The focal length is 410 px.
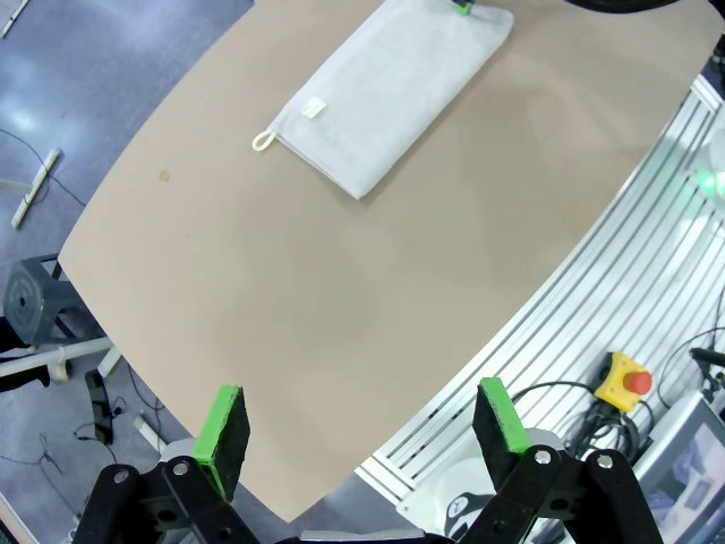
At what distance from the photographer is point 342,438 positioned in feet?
1.75

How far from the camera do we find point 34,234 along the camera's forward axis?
160.8 cm

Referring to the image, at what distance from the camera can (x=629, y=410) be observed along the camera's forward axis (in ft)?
1.81

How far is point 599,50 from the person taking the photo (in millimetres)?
476

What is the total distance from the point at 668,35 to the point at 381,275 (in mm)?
638

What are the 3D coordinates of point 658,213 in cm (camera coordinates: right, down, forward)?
(53.5, -11.9, 59.8)

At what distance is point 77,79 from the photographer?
5.157ft

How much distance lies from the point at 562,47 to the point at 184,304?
0.67 m

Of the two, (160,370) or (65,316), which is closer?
(160,370)

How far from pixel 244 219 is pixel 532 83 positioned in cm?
44.5

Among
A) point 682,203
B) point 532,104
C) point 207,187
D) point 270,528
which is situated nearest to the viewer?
point 532,104

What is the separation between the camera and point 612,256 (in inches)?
24.15

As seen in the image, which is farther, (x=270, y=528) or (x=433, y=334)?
(x=270, y=528)

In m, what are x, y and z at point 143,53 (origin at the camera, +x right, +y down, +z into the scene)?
(-1.014, -1.049, 1.521)

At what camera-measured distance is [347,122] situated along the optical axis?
525mm

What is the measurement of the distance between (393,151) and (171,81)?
1.47 m

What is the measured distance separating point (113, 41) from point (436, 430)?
2.18 metres

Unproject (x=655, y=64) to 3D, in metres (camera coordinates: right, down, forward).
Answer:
(0.463, -0.339, 0.463)

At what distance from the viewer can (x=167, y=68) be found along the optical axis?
150.3 centimetres

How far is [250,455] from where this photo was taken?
1.806 feet

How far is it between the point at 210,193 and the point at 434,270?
1.079 ft

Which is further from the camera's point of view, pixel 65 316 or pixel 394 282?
pixel 65 316

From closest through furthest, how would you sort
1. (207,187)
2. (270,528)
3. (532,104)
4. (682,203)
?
(532,104) → (207,187) → (682,203) → (270,528)
